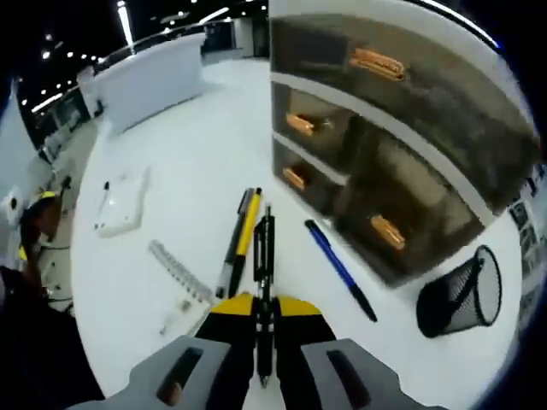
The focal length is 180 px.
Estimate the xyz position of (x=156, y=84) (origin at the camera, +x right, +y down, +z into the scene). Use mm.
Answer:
(-364, -412, 391)

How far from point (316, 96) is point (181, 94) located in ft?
1.929

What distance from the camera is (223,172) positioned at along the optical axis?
0.884 ft

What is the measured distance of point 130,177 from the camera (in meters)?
0.272

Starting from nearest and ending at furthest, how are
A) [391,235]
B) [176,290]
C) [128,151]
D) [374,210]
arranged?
[391,235]
[374,210]
[176,290]
[128,151]

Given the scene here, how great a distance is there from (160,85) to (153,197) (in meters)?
0.453

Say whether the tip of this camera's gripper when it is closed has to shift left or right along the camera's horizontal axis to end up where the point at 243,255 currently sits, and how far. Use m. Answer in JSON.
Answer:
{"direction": "left", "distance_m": 0.039}

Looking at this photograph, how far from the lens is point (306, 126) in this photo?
0.468 feet

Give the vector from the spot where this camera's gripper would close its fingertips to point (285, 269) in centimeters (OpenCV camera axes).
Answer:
(0.6, 0.6, 5.7)

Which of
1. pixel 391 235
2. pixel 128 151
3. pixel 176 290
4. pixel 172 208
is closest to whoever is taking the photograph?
pixel 391 235

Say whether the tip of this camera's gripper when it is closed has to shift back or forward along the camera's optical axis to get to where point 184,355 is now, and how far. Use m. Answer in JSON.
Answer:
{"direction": "back", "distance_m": 0.083}

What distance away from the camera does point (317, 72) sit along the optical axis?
0.104 meters

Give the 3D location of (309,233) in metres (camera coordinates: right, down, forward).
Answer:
(0.047, 0.025, 0.208)

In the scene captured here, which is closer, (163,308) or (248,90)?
(163,308)

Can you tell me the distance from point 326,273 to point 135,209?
0.893ft

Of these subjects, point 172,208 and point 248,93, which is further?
point 248,93

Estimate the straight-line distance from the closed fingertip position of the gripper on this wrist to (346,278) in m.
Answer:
0.084

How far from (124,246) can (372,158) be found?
0.312 m

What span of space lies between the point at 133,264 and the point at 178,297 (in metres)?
0.089

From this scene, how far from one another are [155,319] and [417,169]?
269mm

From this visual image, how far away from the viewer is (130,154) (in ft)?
1.092

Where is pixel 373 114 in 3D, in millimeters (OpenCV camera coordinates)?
(69, -65, 92)

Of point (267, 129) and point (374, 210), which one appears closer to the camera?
point (374, 210)

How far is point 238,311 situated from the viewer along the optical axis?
81mm

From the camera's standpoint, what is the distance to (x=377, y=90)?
0.078m

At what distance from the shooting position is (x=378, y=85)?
0.248ft

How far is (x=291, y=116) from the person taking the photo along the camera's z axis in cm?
15.5
